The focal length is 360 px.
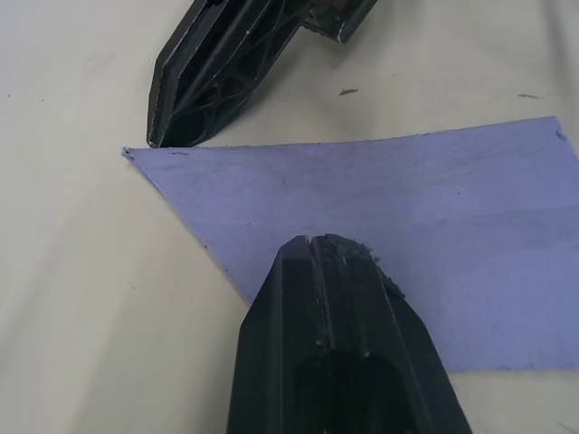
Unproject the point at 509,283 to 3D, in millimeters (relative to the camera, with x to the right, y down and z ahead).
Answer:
(57, 17, 91)

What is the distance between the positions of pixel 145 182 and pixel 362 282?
79mm

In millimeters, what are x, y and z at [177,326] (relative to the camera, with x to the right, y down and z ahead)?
(-30, 29, 94)

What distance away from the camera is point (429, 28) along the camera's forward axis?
0.451 ft

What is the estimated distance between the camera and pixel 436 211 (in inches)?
4.07

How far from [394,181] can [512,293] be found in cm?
4.3

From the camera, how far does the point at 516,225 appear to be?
98 millimetres

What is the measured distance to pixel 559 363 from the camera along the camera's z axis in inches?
3.17

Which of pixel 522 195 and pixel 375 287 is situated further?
pixel 522 195

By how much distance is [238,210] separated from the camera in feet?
0.35

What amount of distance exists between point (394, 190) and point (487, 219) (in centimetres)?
2.7

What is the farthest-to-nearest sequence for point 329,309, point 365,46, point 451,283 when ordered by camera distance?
point 365,46 → point 451,283 → point 329,309

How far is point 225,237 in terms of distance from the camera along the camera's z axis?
103 millimetres

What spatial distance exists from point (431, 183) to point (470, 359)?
0.05 metres

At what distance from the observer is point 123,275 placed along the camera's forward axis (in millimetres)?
100

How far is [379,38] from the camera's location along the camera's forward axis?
13.7 cm

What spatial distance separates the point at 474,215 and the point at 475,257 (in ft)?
0.04

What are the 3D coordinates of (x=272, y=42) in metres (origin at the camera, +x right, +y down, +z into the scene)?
(-0.005, -0.054, 0.109)

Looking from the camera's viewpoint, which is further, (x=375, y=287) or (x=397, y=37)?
(x=397, y=37)

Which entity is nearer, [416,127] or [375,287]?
[375,287]

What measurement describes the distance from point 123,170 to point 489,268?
0.11 m

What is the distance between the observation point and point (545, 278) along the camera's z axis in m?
0.09

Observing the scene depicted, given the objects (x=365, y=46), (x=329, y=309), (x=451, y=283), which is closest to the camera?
(x=329, y=309)
